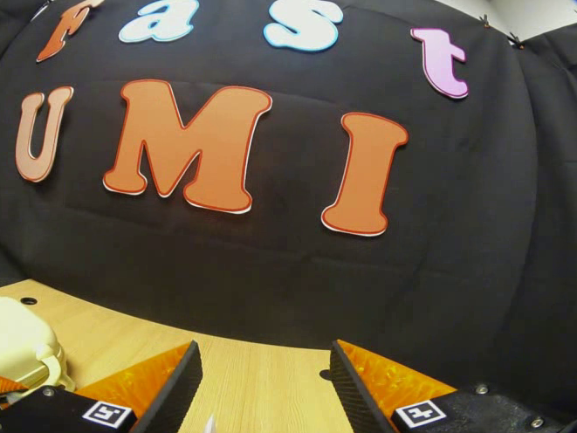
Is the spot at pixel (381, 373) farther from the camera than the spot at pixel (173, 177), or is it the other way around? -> the spot at pixel (173, 177)
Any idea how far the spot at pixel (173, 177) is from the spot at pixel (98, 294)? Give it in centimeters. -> 43.6 centimeters
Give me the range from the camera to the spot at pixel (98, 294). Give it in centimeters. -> 61.3 centimeters
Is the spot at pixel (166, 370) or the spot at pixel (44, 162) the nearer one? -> the spot at pixel (166, 370)
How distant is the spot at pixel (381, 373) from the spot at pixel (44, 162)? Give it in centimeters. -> 85.8 centimeters
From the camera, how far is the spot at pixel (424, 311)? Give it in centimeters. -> 67.0 centimeters
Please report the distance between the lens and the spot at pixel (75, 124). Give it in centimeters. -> 53.3 centimeters
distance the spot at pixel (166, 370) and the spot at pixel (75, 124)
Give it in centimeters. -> 74.4 centimeters
